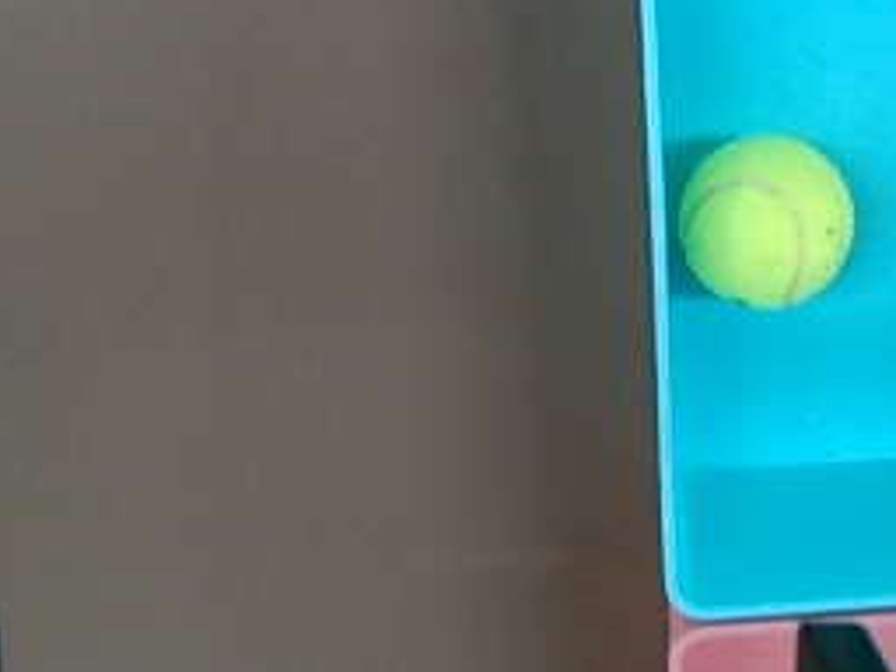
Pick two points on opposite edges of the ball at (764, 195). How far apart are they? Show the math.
Physical size ≈ 6.2 cm
Endpoints: (764, 134), (764, 306)
Size in the image = 306 - 134 = 172 px
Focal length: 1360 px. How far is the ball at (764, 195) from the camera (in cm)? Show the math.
Depth = focal length * physical size / size in the image = 1360 * 6.2 / 172 = 49.0 cm
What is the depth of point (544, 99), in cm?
52.7
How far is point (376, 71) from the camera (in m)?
0.525
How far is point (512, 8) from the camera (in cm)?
52.0
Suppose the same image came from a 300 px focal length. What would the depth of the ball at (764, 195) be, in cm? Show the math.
Depth = focal length * physical size / size in the image = 300 * 6.2 / 172 = 10.8 cm
